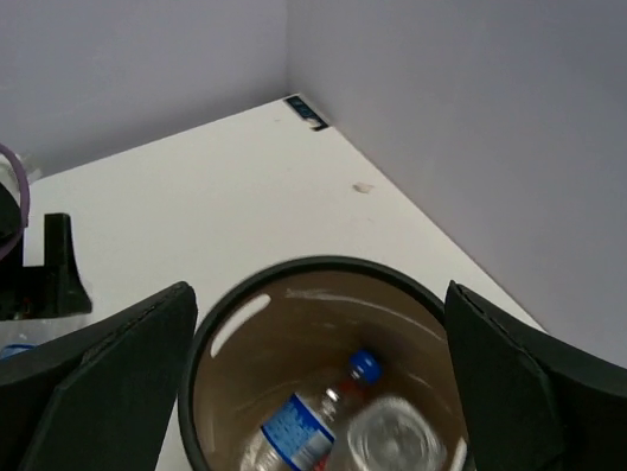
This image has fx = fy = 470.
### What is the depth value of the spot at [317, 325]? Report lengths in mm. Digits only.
381

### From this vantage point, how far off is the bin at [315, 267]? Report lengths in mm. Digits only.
352

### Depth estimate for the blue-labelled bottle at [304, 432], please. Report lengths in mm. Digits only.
376

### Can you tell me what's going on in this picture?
A robot's dark gripper fingers are positioned over a round brown container with clear plastic bottles inside, on a white table next to grey walls.

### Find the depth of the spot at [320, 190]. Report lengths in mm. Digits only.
740

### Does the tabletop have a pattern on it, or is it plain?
It is plain white, apart from a small brownish mark.

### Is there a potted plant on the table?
No, there is no potted plant in view.

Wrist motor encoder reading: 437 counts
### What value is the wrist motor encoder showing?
437 counts

